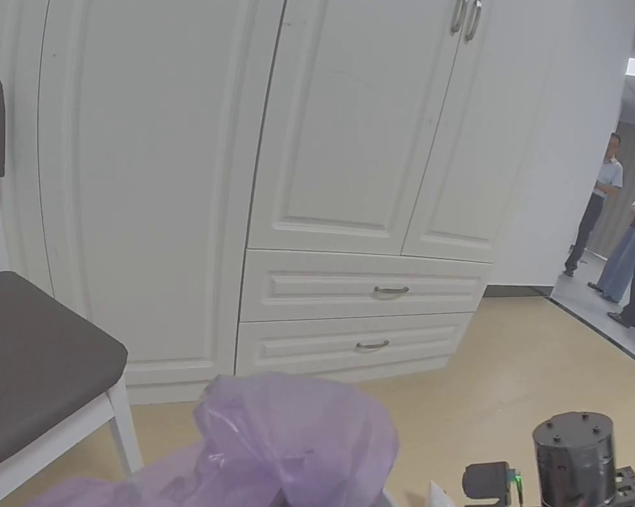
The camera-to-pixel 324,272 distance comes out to 30.9 inches.
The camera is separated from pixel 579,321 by 76.9 inches.
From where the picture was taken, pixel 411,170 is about 30.2 inches away.
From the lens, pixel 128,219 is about 22.8 inches away.
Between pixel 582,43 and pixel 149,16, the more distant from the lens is pixel 582,43.
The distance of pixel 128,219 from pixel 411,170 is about 24.2 inches.
